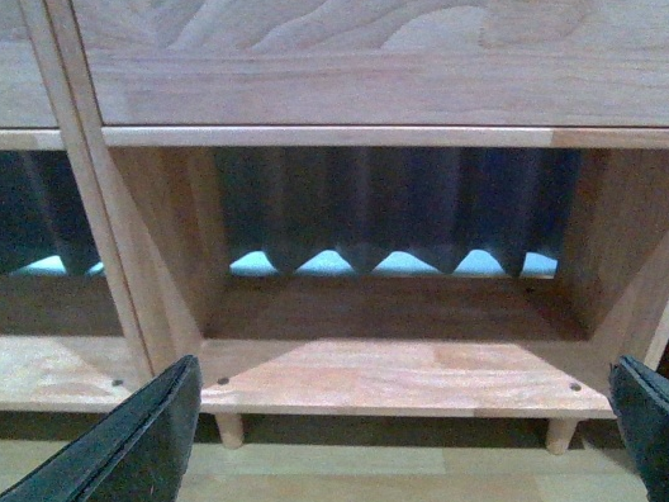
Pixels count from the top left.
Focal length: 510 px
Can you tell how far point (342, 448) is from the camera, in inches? 28.3 inches.
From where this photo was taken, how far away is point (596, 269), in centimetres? 64.4 centimetres.
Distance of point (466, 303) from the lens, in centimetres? 78.3 centimetres.
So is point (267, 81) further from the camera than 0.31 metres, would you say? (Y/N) Y.
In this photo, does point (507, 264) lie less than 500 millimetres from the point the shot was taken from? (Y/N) N.
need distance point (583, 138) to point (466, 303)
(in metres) 0.428 metres.
